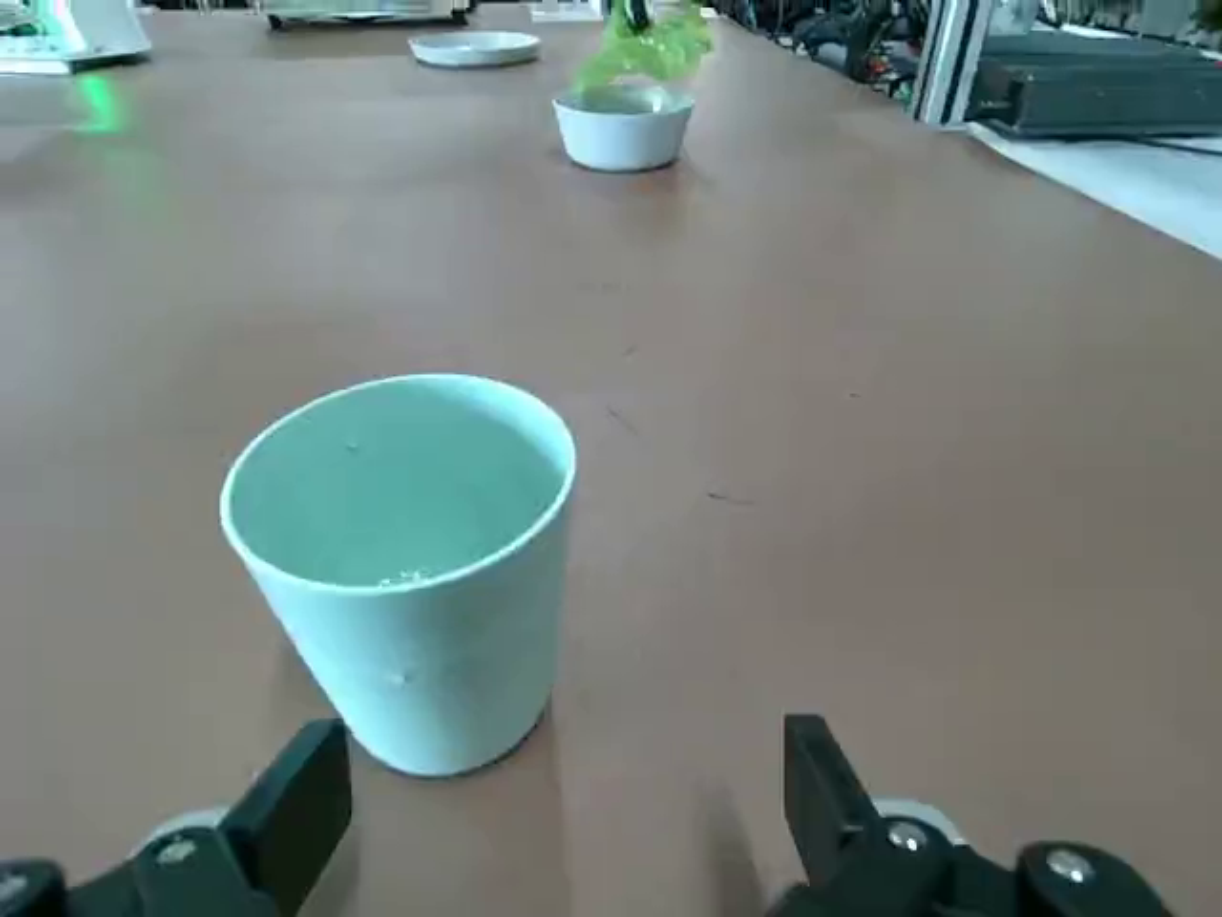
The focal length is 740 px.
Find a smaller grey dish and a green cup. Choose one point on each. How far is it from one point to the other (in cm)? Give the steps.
Smaller grey dish: pixel (627, 134), depth ≈ 58.8 cm
Green cup: pixel (401, 593), depth ≈ 13.5 cm
Gap in the image plane ≈ 28.9 cm
Depth gap = 58.8 - 13.5 = 45.3 cm
Total distance = √(gap in the image plane² + depth gap²) = √(28.9² + 45.3²) = 53.7 cm
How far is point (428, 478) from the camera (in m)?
0.209
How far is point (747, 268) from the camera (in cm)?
45.8
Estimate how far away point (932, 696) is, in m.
0.212
